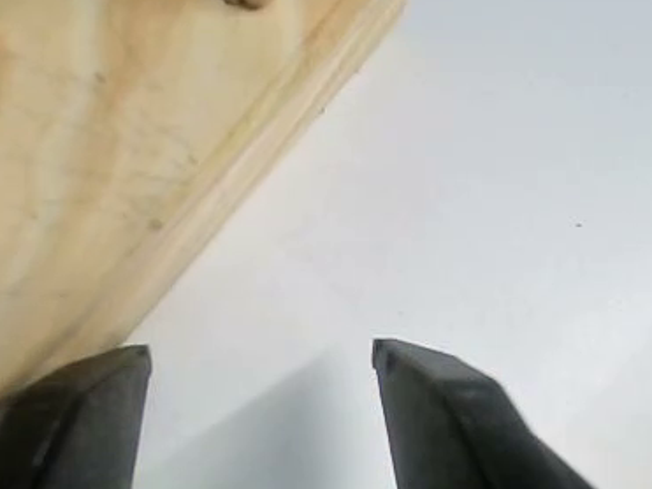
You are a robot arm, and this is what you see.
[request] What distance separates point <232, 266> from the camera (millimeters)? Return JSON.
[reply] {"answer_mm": 117}
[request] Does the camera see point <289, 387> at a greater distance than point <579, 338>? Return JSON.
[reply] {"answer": false}
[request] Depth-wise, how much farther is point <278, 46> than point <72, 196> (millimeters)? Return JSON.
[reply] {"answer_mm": 38}
